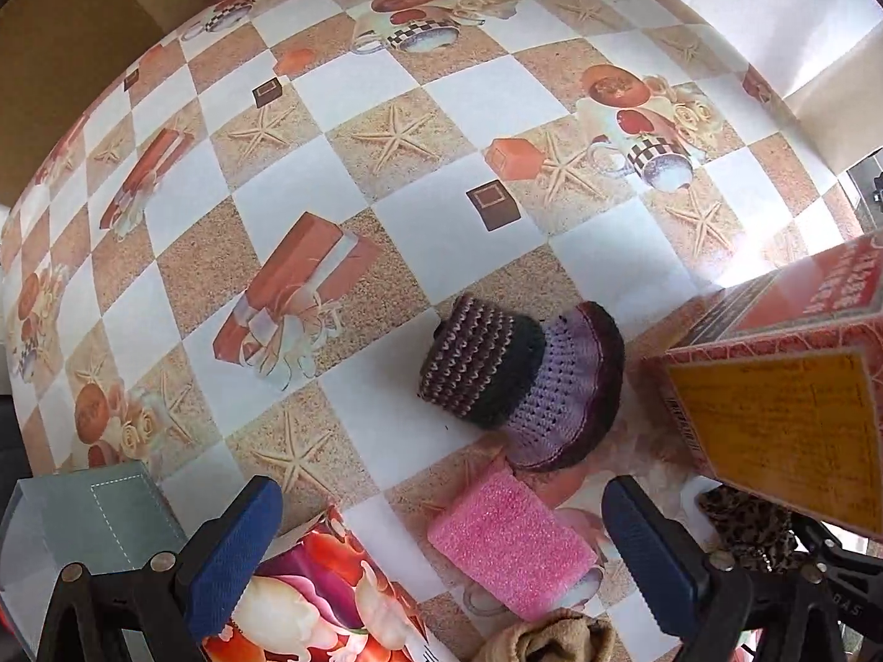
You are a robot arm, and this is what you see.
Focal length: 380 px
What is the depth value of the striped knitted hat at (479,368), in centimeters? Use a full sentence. From where the picture was taken, the striped knitted hat at (479,368) is about 12.5 cm away.
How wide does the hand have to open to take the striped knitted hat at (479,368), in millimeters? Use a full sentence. The physical width of the striped knitted hat at (479,368) comes out to 36 mm.
